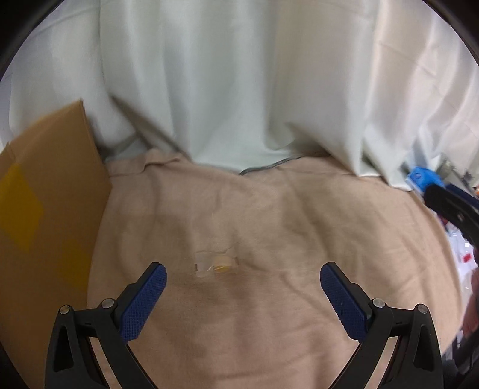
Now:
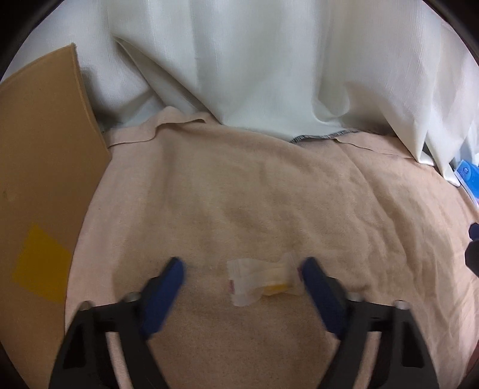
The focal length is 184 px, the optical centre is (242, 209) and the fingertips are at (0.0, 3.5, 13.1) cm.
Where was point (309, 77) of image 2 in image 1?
[259, 118]
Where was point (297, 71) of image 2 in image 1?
[249, 114]
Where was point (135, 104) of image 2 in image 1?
[126, 142]
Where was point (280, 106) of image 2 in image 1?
[236, 143]
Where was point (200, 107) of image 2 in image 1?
[176, 148]
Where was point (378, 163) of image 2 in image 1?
[312, 182]
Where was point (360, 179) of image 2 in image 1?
[291, 197]
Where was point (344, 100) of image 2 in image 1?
[288, 133]
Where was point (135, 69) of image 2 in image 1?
[126, 117]
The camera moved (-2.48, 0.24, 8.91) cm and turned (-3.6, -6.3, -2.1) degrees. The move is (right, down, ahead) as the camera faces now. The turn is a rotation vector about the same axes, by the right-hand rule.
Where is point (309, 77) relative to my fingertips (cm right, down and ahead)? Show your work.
Same point in image 1: (259, 118)
Lens distortion: too large to triangulate
Estimated depth: about 19.0 cm
Right of the camera: about 9.0 cm
Down from the camera: about -17.7 cm
From the fingertips = (right, down, depth) - fingertips = (9.0, -17.7, 19.0) - (0.0, 3.5, 13.1) = (9.0, -21.2, 5.9) cm
Between the fingers? no
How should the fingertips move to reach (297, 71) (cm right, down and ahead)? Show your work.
Same point in image 1: (249, 114)
Lens distortion: too large to triangulate
Estimated depth: about 18.0 cm
Right of the camera: about 7.1 cm
Down from the camera: about -17.8 cm
From the fingertips = (right, down, depth) - fingertips = (7.1, -17.8, 18.0) - (0.0, 3.5, 13.1) = (7.1, -21.3, 4.9) cm
Between the fingers? no
